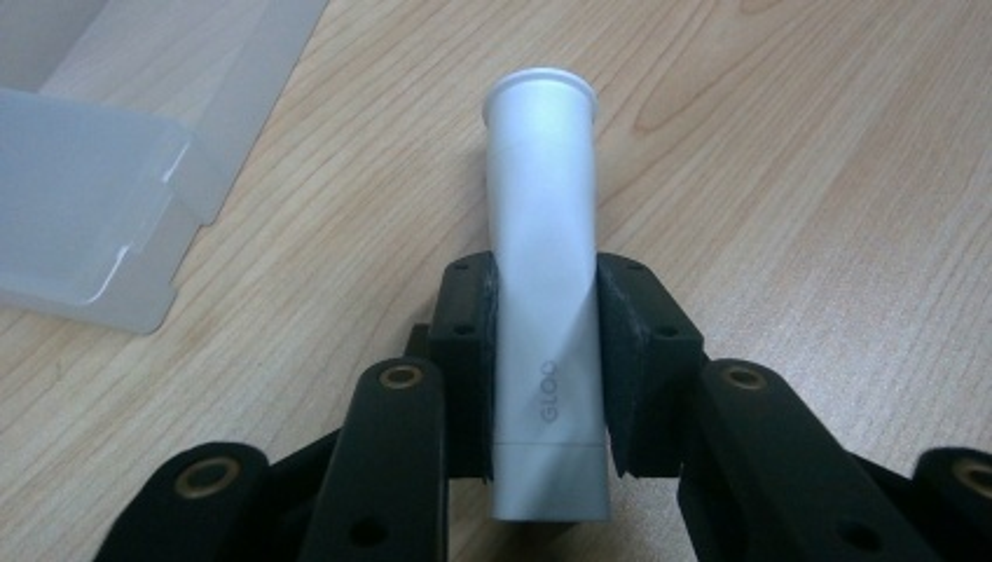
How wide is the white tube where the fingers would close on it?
0.017 meters
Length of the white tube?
0.082 meters
